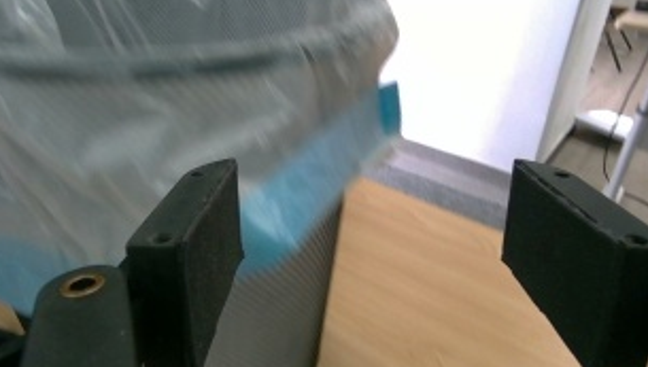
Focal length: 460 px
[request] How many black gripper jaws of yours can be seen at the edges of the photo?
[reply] Two
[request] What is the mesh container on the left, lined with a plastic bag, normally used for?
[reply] Holding trash
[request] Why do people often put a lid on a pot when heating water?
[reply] A lid keeps the heat in, so the water boils faster.
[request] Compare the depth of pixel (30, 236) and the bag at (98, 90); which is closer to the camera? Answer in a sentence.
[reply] The bag at (98, 90) is nearer.
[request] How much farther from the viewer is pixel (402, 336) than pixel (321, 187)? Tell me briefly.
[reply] 23.6 cm behind.
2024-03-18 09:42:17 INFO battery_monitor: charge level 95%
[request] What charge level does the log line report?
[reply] 95%
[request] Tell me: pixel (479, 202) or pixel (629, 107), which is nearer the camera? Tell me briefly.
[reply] Pixel (479, 202).
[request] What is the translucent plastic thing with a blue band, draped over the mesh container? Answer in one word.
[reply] Bag
